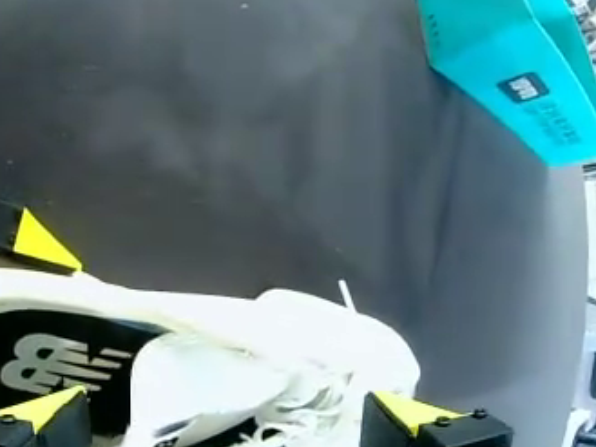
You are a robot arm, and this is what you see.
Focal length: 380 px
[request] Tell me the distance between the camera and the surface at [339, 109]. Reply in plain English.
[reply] About 29.5 cm from the camera.
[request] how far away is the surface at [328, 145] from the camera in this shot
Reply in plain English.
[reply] Approximately 28.4 cm.
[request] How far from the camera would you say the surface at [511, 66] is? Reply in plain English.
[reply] Maybe 34.3 cm.
